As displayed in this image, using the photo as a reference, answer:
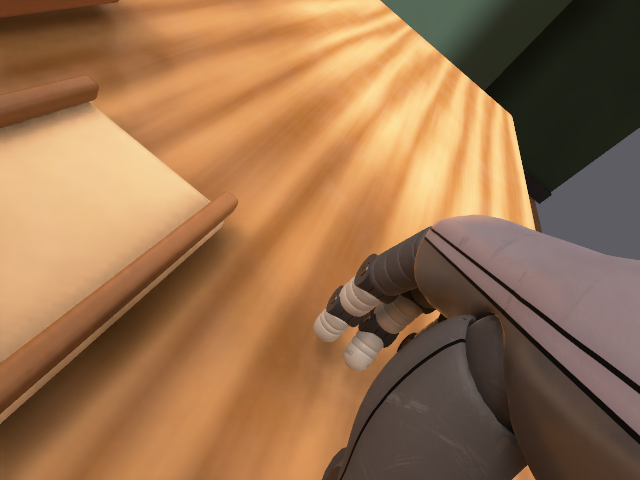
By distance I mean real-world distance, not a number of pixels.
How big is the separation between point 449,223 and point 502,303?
0.044 meters

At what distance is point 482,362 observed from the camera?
70 mm

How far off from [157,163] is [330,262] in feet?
0.384

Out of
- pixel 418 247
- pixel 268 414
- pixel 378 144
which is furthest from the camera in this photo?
pixel 378 144

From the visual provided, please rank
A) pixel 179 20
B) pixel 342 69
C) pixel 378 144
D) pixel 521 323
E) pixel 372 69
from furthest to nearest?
pixel 372 69 > pixel 342 69 > pixel 378 144 > pixel 179 20 > pixel 521 323

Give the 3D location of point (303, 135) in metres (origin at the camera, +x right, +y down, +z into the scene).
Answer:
(-0.014, -0.087, 0.334)

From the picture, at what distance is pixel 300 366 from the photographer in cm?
19.9

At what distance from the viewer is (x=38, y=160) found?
0.170 meters

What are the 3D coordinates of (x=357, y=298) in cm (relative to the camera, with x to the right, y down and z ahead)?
(1.6, 2.5, 17.0)

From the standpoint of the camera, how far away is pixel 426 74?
0.680 m

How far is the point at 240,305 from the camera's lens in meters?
0.201

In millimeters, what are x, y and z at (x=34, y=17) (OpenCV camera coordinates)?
(-172, -134, 242)

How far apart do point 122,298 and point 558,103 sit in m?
3.544

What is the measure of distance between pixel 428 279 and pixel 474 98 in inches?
30.48

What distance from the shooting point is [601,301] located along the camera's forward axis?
56 mm

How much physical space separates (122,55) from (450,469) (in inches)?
11.71

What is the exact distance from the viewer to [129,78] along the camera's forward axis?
25.6 cm

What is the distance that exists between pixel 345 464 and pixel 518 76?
3469mm

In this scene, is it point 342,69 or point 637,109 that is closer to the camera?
point 342,69

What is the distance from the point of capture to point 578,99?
115.48 inches

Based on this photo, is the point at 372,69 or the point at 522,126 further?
the point at 522,126

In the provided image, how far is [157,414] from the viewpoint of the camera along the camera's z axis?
151mm

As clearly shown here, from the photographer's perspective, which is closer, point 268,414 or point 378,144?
point 268,414
